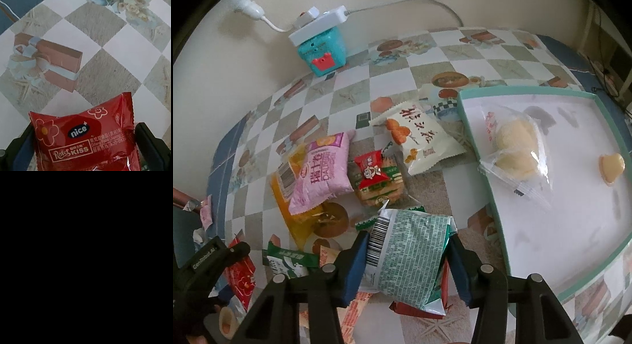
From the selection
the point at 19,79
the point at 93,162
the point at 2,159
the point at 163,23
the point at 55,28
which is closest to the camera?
the point at 2,159

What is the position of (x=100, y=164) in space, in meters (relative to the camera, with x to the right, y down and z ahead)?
(0.009, 0.051, 0.082)

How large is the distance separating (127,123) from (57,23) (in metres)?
0.15

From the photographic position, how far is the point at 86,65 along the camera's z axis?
0.549 feet

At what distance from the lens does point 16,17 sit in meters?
0.17

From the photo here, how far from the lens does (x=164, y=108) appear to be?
0.544ft

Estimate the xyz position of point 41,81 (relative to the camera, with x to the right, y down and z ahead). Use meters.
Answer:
(-0.050, -0.004, 0.157)

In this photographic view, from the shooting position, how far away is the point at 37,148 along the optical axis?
92 millimetres

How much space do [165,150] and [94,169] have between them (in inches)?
1.83

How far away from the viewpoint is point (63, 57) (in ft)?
0.55

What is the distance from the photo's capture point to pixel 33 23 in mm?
173

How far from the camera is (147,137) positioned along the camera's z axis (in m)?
0.08

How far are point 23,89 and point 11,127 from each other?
0.146 feet

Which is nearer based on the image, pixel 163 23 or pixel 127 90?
pixel 127 90

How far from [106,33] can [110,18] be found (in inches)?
1.10

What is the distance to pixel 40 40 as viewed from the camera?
0.17 meters

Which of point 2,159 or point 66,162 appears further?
point 66,162

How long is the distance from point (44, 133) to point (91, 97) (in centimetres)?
8.0

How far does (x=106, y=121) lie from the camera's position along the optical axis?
90 millimetres

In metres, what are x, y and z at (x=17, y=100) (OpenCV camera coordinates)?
(-0.076, 0.017, 0.149)

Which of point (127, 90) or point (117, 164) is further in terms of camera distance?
point (127, 90)

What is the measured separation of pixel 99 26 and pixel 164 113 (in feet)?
0.47

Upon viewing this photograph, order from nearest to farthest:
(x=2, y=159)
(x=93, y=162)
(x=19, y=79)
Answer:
(x=2, y=159)
(x=93, y=162)
(x=19, y=79)
